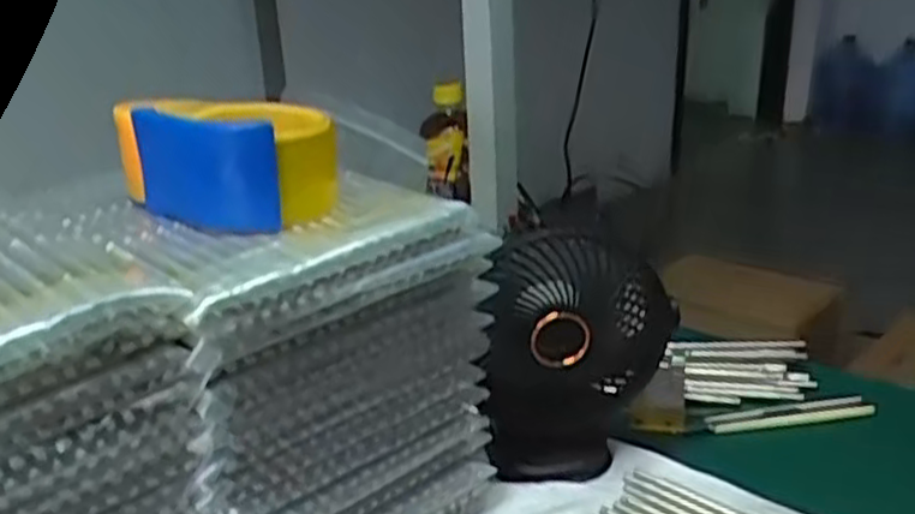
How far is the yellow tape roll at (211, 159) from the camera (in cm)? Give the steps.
Edges: (122, 166), (338, 166)
Actual size ≈ 12.8 cm
Size in pixels = 338 − 122 = 216 px
Focal length ≈ 890 px
Distance from the camera = focal length × actual size / size in pixels = 890 × 12.8 / 216 = 52.7 cm
